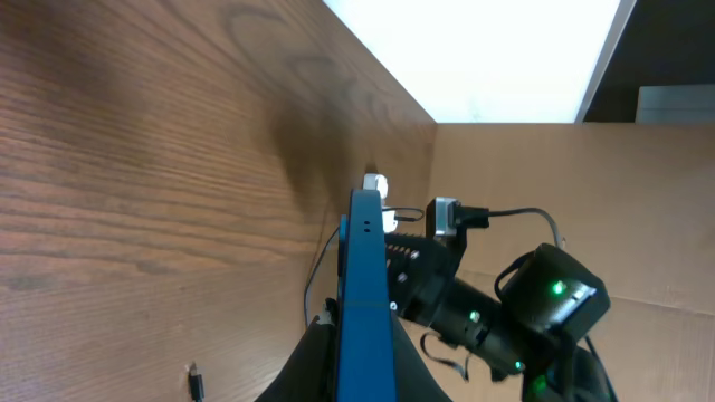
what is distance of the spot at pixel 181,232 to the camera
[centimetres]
33.2cm
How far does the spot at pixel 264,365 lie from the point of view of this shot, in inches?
18.2in
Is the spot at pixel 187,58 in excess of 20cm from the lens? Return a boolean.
true
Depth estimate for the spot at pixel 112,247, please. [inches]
10.9in
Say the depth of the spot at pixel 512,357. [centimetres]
32.0cm
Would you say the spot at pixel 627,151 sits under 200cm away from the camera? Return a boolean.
true
